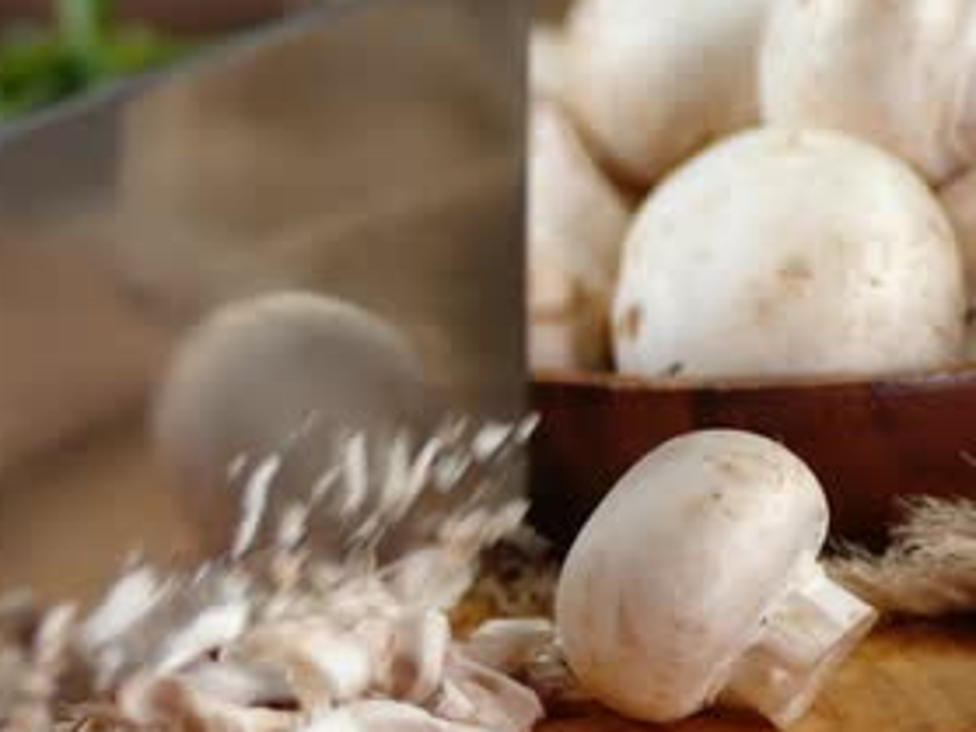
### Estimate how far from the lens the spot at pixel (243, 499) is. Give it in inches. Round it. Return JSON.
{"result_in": 22}

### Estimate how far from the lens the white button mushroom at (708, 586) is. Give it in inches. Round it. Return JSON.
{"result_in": 23}

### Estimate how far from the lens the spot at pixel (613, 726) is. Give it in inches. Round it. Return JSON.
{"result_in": 24}

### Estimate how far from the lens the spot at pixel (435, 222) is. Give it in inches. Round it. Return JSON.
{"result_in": 23}

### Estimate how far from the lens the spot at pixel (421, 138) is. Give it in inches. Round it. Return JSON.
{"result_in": 23}

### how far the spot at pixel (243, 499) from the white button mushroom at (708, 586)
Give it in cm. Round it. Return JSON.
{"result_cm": 7}

